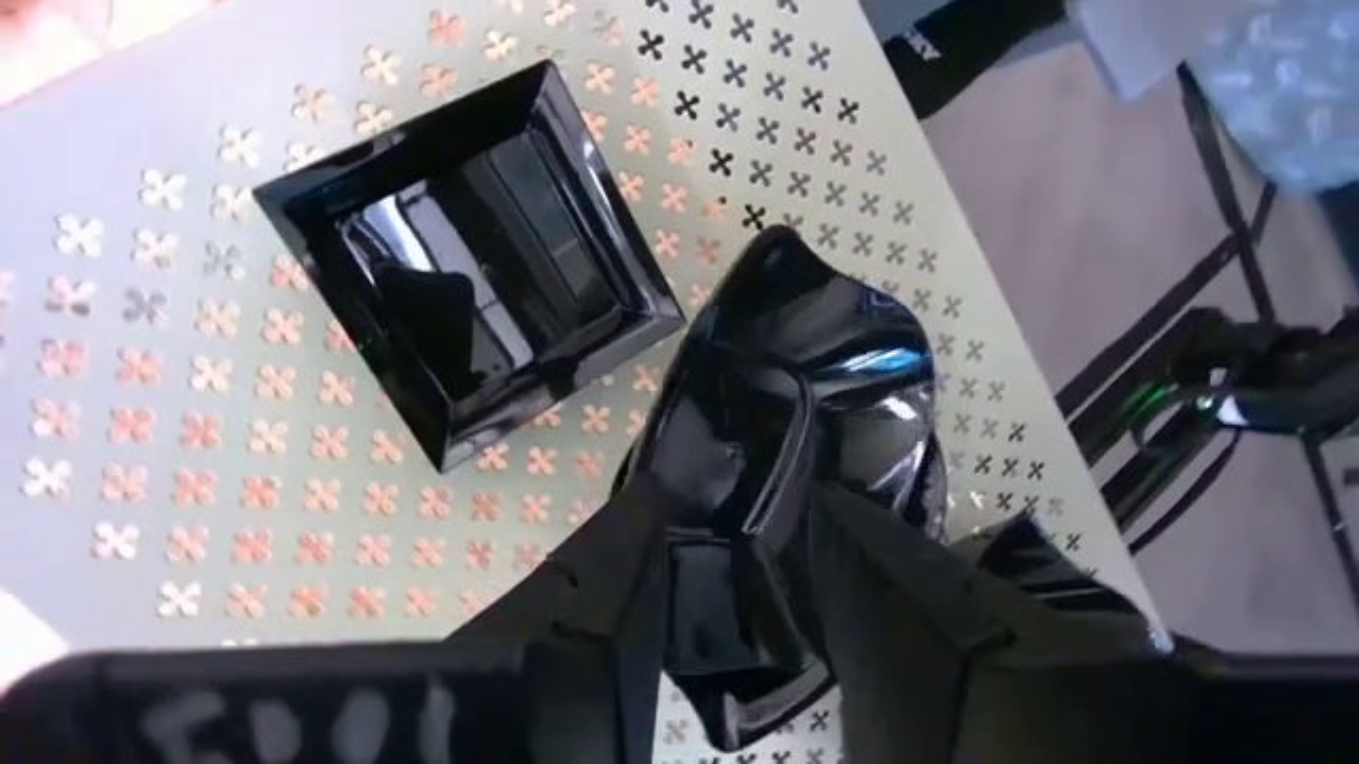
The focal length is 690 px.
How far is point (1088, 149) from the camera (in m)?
1.603
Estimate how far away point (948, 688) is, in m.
0.064
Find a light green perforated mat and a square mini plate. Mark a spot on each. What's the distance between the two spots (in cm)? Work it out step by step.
Light green perforated mat: at (192, 425), depth: about 13.2 cm
Square mini plate: at (470, 253), depth: about 14.1 cm
Gap across the image: about 6.2 cm
Depth gap = 14.1 - 13.2 = 0.9 cm
Distance = sqrt(gap across the image^2 + depth gap^2) = sqrt(6.2^2 + 0.9^2) = 6.3 cm
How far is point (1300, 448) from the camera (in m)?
2.080
